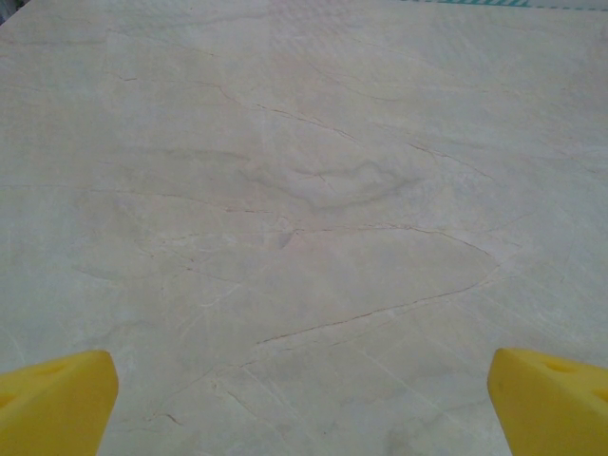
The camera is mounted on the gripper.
<question>Which is the closer of the two, point column 199, row 438 or point column 493, row 342? Tell me briefly.</question>
<answer>Pretty sure it's point column 199, row 438.</answer>
<question>which of point column 598, row 129 and point column 449, row 321 does the camera see from farther away
Tell me briefly.</question>
<answer>My answer is point column 598, row 129.</answer>
<question>how far away is point column 185, row 332 from the camera in this shot
Tell me briefly.</question>
<answer>About 153 millimetres from the camera.</answer>
